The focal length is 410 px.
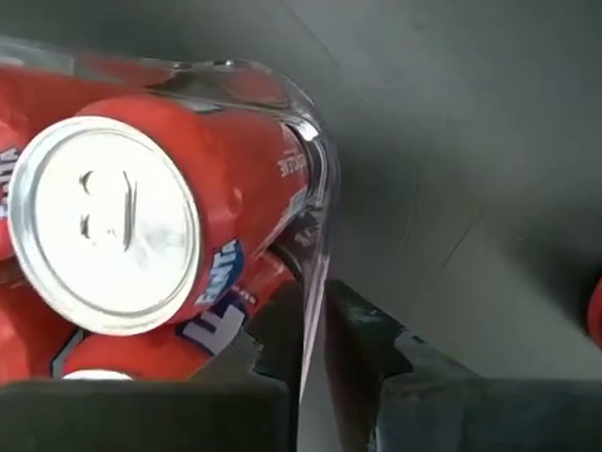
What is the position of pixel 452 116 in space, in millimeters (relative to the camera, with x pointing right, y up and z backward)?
(70, 52, -197)

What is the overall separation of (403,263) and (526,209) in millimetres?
62

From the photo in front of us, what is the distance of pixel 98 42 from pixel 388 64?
0.516ft

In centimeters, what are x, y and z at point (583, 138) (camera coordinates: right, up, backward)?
(12.5, 3.9, -19.0)

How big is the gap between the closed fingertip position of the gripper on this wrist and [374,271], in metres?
0.115

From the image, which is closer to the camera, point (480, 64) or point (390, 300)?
point (480, 64)

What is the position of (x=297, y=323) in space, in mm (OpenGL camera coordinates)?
(-1, -19, -79)

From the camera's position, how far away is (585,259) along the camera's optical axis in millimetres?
200

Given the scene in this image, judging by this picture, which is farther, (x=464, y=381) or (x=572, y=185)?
(x=572, y=185)

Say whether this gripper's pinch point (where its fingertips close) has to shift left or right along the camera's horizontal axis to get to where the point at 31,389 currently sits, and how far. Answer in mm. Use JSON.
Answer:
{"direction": "left", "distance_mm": 25}

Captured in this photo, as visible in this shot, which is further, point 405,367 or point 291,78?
point 291,78

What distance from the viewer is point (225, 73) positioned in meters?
0.208

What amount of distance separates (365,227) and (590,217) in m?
0.101

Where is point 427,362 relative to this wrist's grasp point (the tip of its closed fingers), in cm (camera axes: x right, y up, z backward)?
(1.8, -0.2, 4.4)

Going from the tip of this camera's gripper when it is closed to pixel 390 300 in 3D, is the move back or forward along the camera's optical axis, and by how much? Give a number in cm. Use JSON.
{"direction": "forward", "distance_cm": 11.1}

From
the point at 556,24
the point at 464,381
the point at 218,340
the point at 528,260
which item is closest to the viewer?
the point at 464,381

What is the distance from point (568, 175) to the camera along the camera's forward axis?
194mm

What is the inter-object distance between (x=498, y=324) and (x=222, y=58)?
19.6 centimetres

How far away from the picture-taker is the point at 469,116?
0.196m

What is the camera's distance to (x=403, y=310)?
0.220 m

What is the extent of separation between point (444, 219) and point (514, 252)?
0.037 metres

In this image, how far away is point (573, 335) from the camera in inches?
8.20

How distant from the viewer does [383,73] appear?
0.198 metres

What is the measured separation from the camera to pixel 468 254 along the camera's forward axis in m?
0.209

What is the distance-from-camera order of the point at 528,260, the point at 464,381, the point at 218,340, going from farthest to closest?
the point at 528,260
the point at 218,340
the point at 464,381

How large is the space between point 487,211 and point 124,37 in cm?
20.9

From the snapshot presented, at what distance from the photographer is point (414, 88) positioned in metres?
0.197
